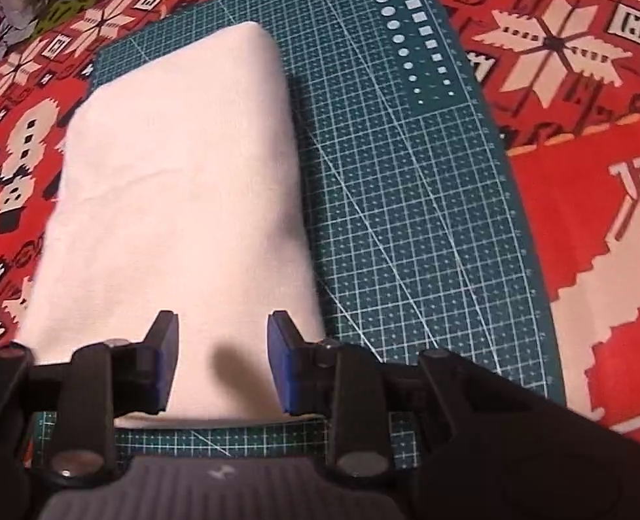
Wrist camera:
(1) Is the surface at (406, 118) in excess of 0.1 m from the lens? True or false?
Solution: true
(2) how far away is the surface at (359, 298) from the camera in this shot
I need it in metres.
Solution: It's about 0.236 m away.
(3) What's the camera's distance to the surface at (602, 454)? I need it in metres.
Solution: 0.059 m.
